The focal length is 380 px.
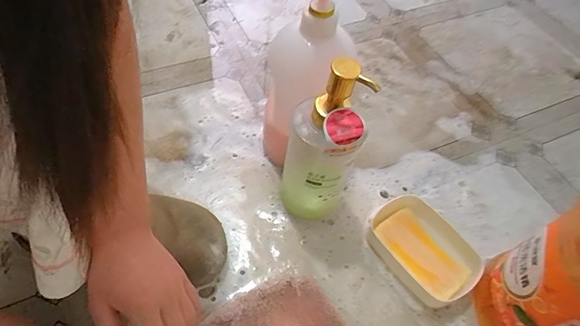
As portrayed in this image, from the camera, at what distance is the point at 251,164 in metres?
0.504

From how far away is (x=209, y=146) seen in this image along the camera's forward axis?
512mm

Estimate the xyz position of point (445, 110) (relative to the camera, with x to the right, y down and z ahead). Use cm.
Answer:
(23.9, -8.2, 59.7)

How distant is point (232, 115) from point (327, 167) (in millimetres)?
228

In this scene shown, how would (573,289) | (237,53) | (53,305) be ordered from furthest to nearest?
(237,53)
(53,305)
(573,289)

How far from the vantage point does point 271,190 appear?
477mm

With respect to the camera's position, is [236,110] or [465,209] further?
[236,110]

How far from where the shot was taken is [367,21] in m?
0.736

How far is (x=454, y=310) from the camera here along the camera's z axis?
16.08 inches

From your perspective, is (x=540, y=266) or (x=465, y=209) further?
(x=465, y=209)

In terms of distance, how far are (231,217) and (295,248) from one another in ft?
0.285

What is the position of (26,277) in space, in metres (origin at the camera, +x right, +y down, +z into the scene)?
(-0.280, 0.122, 0.391)

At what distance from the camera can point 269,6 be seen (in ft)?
2.380

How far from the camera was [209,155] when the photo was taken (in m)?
0.505

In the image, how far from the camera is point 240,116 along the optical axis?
54.8cm

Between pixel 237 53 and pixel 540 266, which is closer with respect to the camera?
pixel 540 266

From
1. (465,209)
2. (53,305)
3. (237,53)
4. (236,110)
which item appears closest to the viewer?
(53,305)

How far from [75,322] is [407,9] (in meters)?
0.751

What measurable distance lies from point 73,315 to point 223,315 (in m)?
0.153

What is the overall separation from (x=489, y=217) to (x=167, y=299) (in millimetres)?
392

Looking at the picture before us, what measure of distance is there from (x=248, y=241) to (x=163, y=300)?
0.493ft

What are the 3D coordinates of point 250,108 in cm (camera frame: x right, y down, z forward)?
(-6.0, -8.1, 56.2)

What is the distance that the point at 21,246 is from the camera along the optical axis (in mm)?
397
